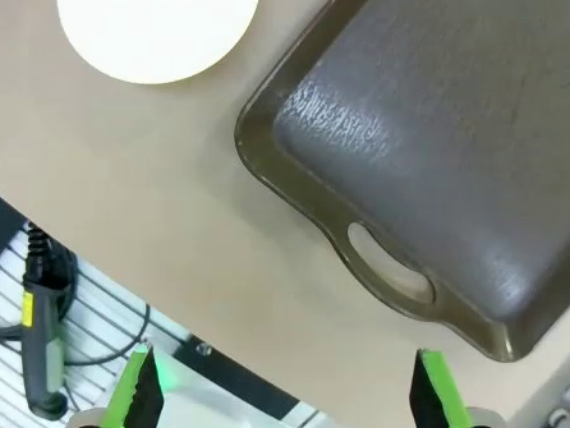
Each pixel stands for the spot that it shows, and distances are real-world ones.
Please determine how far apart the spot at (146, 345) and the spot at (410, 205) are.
34.2 centimeters
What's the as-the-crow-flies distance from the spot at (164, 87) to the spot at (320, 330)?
20.5 centimeters
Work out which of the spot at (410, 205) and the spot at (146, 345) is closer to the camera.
The spot at (410, 205)
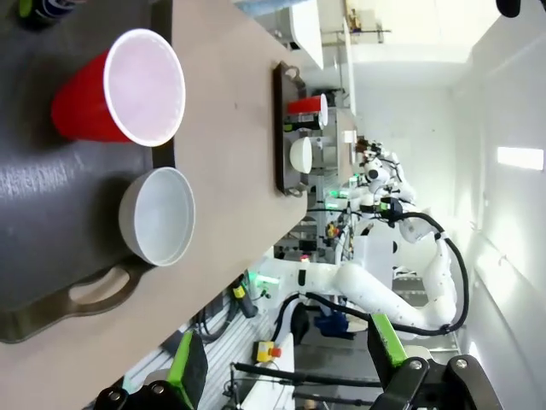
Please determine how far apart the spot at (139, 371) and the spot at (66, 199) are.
48.9 centimeters
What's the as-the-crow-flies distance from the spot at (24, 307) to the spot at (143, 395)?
23.2 centimeters
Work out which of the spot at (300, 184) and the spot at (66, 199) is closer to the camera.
The spot at (66, 199)
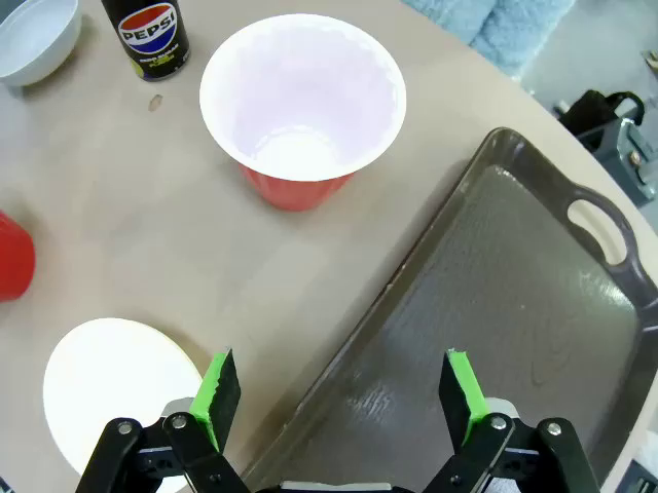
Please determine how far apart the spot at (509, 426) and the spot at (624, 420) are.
29.7 centimeters
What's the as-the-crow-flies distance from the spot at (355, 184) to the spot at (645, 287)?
29.5 centimeters
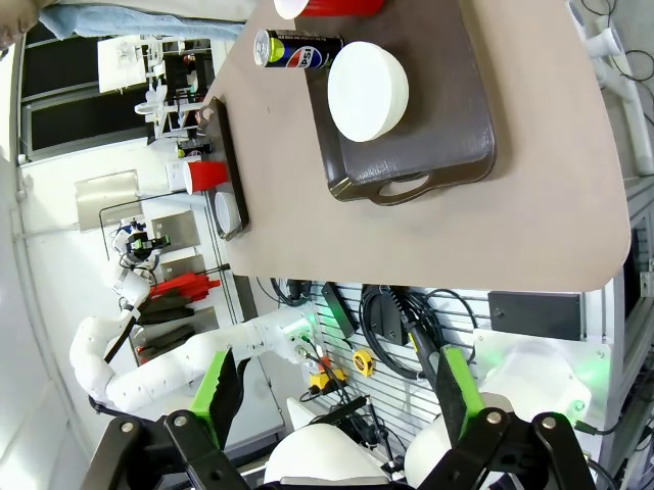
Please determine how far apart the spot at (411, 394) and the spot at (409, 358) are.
10.0 centimeters
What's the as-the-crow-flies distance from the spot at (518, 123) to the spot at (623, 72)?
112.1 centimeters
